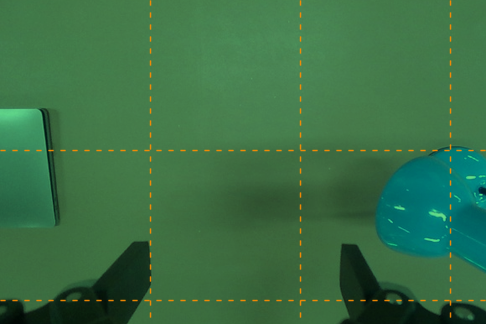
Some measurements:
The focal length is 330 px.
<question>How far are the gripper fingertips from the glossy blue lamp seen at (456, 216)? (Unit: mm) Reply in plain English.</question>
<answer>239 millimetres.</answer>
